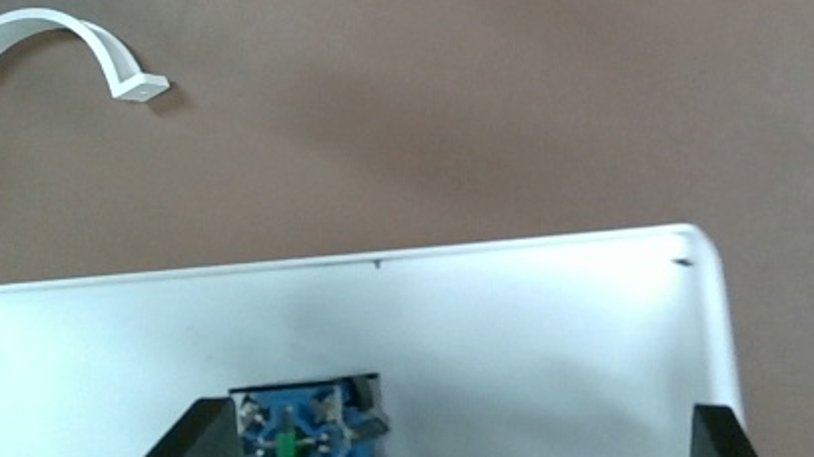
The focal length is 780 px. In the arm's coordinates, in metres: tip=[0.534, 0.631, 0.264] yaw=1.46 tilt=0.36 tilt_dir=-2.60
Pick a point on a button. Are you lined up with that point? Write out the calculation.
Button: at (306, 450)
Where the gripper would land: (528, 380)
Gap right in the picture ≈ -0.056 m
Gap up in the picture ≈ -0.015 m
Picture right, in the arm's axes = (cos(yaw), sin(yaw)) = (cos(1.46), sin(1.46)) = (0.111, 0.994)
Picture up, in the arm's axes = (-sin(yaw), cos(yaw)) = (-0.994, 0.111)
Move = gap right × picture right + gap up × picture up = -0.056 × (0.111, 0.994) + (-0.015) × (-0.994, 0.111) = (0.009, -0.057) m
Goal = tip + move = (0.534, 0.631) + (0.009, -0.057) = (0.543, 0.574) m
Length of the move = √(0.009² + (-0.057)²) = 0.058 m
Lined up (within 0.02 m)? 0.058 ≥ 0.02, so no
